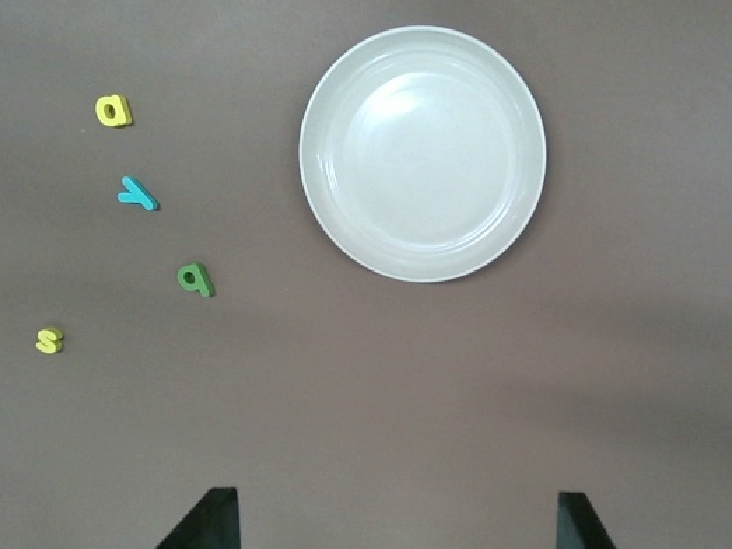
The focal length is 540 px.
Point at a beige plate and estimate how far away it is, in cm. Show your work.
Location: (423, 151)
Endpoints: (422, 27), (422, 282)
Size in pixels = 282 - 27 = 255 px
Actual size ~ 20.0 cm
Distance = focal length * actual size / size in pixels = 540 * 20.0 / 255 = 42.4 cm
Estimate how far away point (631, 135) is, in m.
0.44
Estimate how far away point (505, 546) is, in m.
0.56
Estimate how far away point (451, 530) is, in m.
0.56
